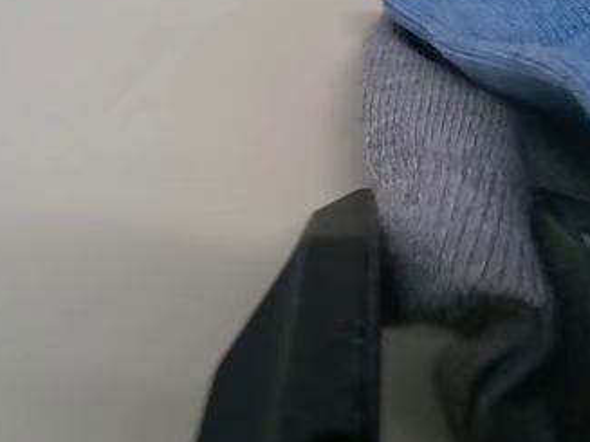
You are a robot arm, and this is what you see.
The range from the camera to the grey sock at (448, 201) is 83 millimeters.
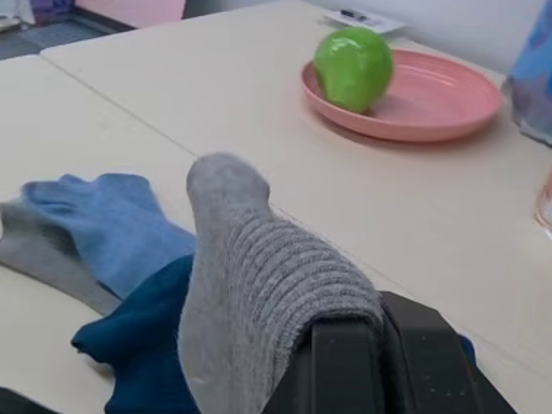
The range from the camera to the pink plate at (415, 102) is 572 millimeters.
